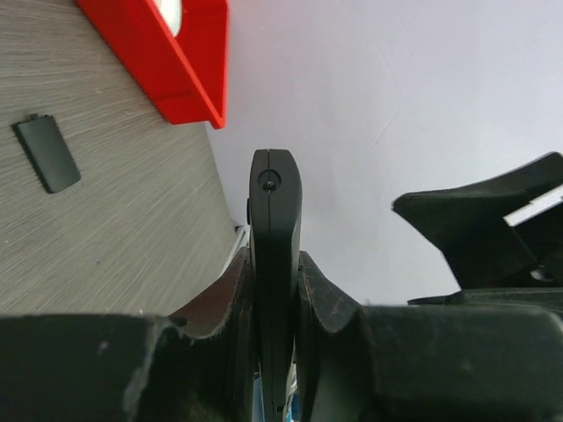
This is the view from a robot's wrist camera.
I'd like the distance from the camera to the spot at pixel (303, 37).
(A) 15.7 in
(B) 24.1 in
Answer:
(B) 24.1 in
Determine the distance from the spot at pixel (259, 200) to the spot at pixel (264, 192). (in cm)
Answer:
0.3 cm.
